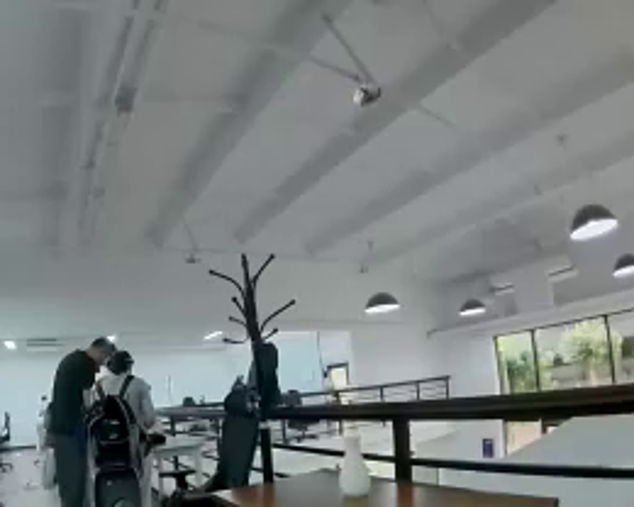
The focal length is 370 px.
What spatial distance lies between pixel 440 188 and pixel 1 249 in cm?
598.2

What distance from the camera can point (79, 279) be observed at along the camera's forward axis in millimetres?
4344

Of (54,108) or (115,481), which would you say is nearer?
(115,481)

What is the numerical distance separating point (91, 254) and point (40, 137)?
2258 mm

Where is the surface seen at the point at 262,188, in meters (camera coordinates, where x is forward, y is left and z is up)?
(5.018, 0.681, 0.851)

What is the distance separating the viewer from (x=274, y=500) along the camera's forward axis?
1.103 meters

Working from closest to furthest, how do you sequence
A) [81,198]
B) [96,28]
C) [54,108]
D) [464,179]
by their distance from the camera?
[96,28] < [54,108] < [81,198] < [464,179]

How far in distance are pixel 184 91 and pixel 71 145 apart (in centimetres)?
113.5

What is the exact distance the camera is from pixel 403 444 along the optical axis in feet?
4.770

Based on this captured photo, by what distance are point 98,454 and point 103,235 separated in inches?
141.81

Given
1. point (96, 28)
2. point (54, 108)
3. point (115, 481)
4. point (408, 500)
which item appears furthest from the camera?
point (54, 108)

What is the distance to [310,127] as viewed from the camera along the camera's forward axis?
163.97 inches

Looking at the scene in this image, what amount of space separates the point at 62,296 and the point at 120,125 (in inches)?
107.31

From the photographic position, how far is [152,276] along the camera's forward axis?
193.85 inches

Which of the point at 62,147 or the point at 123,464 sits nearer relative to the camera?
the point at 123,464

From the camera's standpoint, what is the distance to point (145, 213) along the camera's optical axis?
454.8cm

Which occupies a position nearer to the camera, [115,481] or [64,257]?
[115,481]

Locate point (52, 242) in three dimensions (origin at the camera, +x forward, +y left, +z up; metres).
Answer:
(4.246, 3.492, 0.354)

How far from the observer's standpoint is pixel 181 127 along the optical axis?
3484 millimetres

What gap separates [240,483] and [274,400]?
0.630 metres

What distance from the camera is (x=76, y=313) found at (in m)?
4.172

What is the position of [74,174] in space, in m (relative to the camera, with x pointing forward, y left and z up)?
(3.166, 2.245, 0.921)

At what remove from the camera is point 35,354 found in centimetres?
374.1
